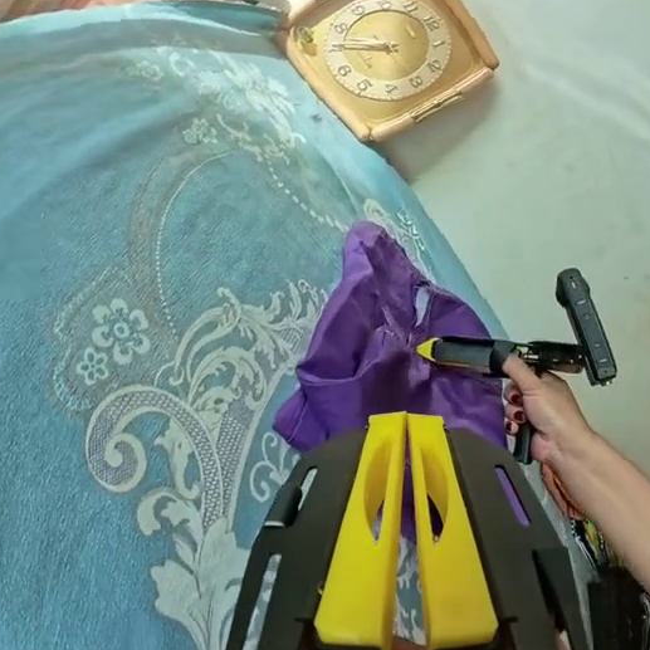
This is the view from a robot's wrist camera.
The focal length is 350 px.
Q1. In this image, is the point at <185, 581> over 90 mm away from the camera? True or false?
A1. True

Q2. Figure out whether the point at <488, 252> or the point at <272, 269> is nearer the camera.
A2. The point at <272, 269>

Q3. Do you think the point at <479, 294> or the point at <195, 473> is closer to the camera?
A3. The point at <195, 473>

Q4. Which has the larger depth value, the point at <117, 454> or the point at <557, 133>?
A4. The point at <557, 133>

